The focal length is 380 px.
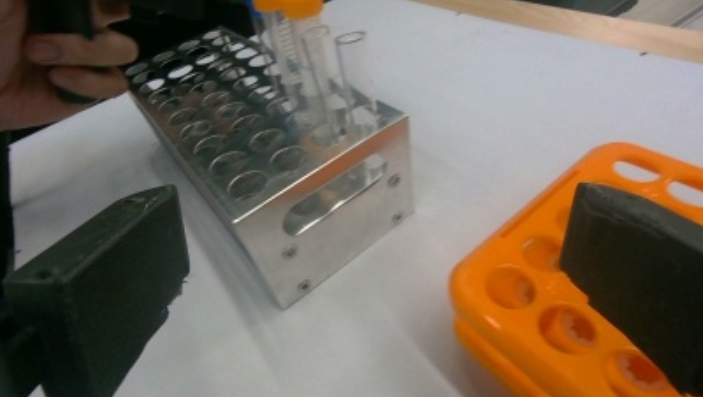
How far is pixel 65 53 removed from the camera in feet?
0.661

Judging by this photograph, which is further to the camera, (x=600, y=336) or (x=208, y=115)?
(x=208, y=115)

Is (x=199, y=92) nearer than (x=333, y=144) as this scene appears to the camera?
No

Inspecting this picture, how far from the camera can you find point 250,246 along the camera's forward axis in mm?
173

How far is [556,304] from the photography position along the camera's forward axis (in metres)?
0.137

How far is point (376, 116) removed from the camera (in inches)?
7.75

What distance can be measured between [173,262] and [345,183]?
0.411 ft

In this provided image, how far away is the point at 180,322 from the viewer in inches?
8.54

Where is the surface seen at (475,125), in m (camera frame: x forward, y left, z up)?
(0.295, -0.095, 0.056)

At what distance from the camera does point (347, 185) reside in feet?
0.654

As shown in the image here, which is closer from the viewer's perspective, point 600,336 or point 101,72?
point 600,336

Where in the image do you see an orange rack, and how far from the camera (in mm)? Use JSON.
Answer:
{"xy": [536, 306], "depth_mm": 137}

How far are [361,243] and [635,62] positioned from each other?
0.923ft

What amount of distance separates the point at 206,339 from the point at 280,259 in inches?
2.62

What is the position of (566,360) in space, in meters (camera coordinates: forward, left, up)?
(0.123, -0.069, -0.052)

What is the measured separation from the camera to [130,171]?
33.7 centimetres

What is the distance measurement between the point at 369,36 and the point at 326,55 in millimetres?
285

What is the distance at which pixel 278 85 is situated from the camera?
0.787ft
